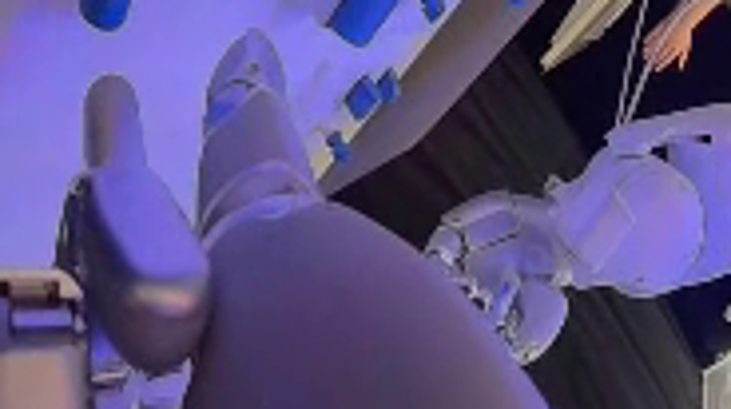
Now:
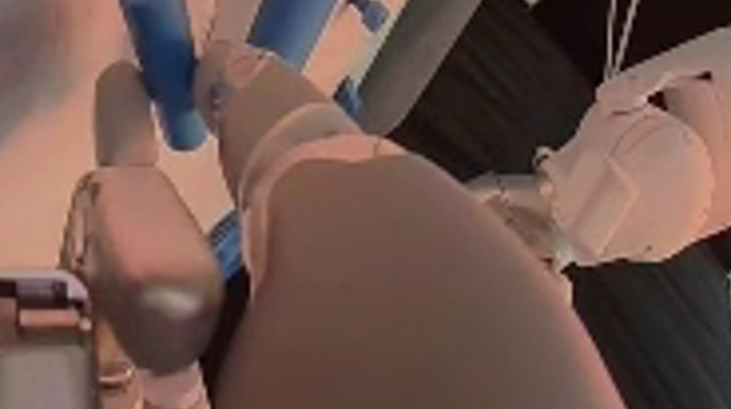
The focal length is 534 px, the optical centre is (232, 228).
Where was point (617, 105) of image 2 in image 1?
[624, 149]
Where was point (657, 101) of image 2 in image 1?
[660, 152]
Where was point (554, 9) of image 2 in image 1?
[564, 80]
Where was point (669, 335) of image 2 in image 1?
out of view
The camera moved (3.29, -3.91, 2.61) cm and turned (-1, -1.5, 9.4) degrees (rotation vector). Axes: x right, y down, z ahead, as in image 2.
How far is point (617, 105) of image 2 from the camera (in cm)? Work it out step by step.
Match in image 1: (624, 149)
Lens distortion: too large to triangulate
Depth by eye ≈ 32.2 cm
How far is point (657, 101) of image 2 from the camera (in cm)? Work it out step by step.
Match in image 1: (660, 152)
Lens distortion: too large to triangulate
Depth by eye ≈ 31.9 cm
